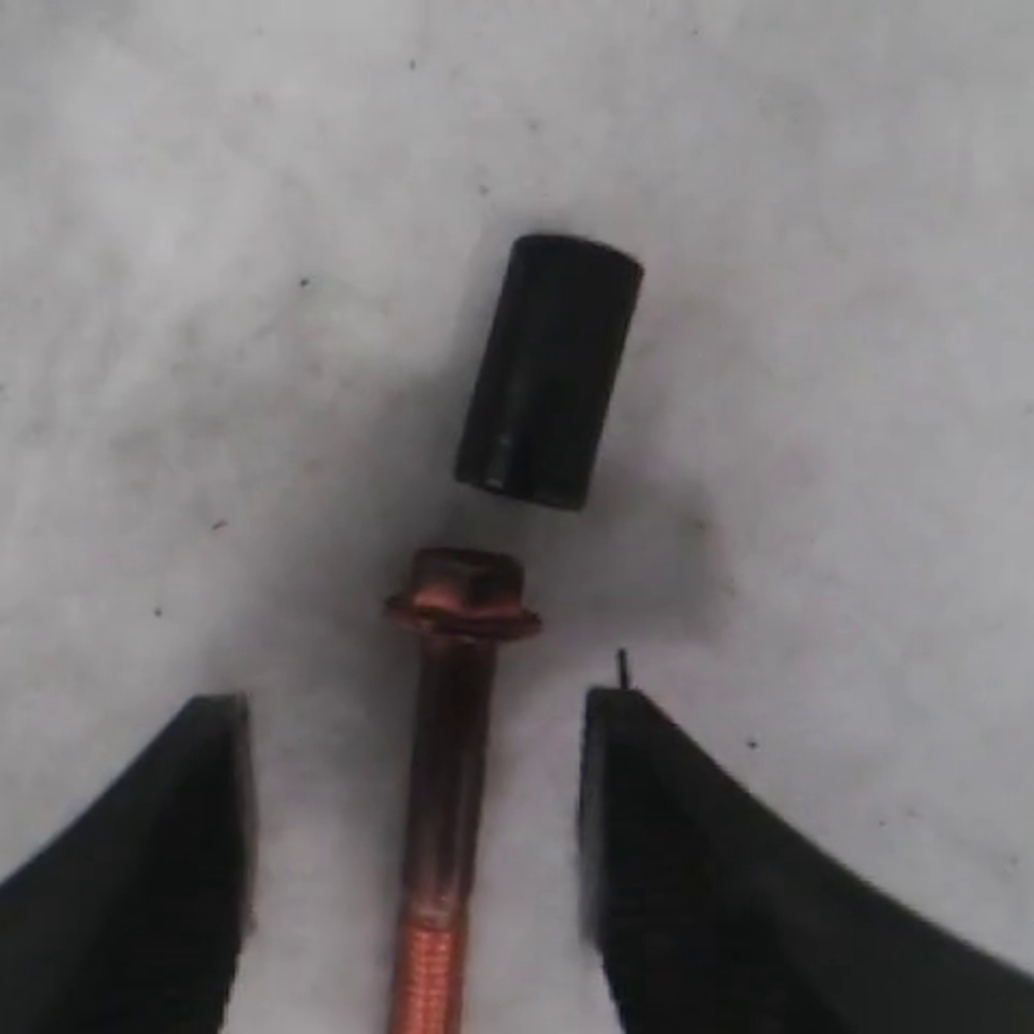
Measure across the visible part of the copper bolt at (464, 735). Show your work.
Real size ≈ 6.1 cm
Edge pixels: (464, 550), (464, 972)
Size in the image = 972 - 550 = 422 px
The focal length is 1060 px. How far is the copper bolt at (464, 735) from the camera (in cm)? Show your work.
Depth = focal length × real size / size in the image = 1060 × 6.1 / 422 = 15.3 cm
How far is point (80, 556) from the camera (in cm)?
15.5
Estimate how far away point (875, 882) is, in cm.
17.2
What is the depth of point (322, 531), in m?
0.16
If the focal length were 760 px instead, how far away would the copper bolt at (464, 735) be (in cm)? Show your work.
Depth = focal length × real size / size in the image = 760 × 6.1 / 422 = 11.0 cm
